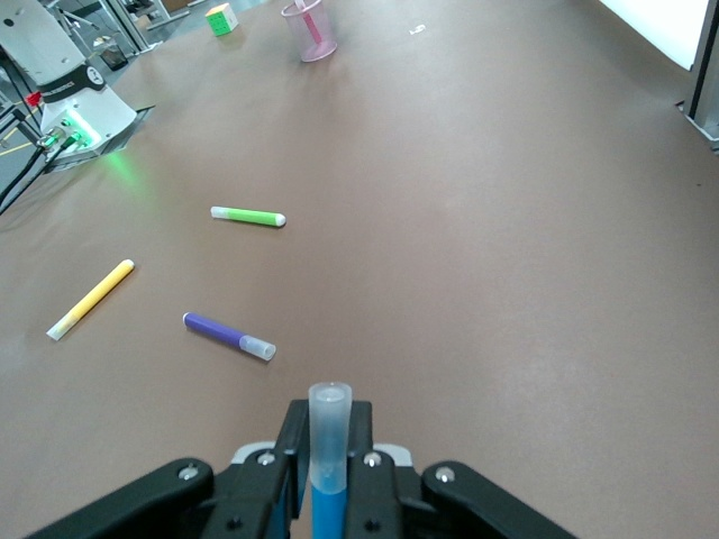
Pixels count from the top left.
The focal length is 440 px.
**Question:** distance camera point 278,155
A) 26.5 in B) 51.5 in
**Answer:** A

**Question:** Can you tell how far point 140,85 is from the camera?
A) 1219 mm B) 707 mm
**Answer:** A

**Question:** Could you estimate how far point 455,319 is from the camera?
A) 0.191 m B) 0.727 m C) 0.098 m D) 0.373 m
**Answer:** D

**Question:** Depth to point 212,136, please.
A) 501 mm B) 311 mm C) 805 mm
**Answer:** C

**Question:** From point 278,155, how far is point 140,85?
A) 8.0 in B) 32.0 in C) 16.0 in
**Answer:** B

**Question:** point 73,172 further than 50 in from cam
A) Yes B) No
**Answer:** B

